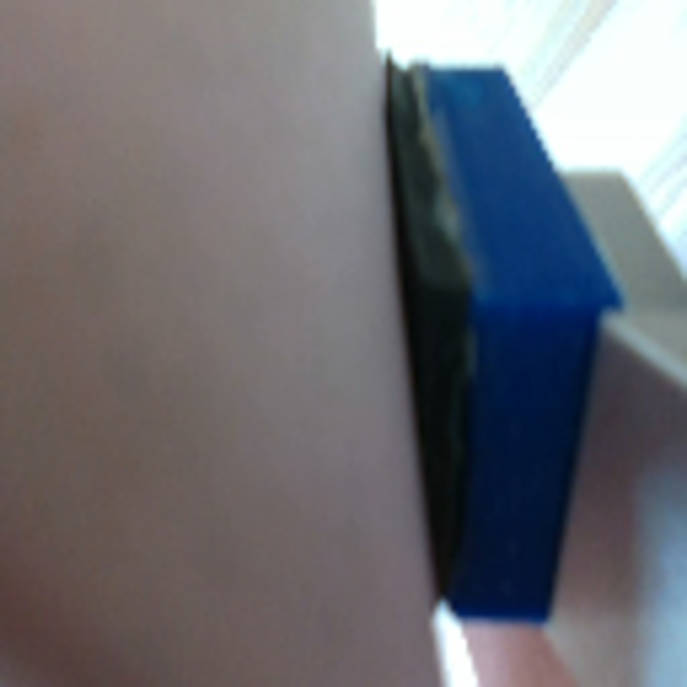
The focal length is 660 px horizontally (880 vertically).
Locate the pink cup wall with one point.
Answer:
(190, 324)

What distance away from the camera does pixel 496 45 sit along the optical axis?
39.0 cm

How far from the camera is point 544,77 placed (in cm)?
39.9

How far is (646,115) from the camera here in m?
0.411

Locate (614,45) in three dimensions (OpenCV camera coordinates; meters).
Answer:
(0.159, -0.131, 0.395)

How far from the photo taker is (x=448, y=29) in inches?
15.16

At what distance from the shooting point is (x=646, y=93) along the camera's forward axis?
406mm

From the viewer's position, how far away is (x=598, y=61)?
0.398m

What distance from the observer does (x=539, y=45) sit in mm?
392

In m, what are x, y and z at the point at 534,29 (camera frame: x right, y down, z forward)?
(0.110, -0.136, 0.389)

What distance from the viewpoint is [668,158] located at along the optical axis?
1.379 ft
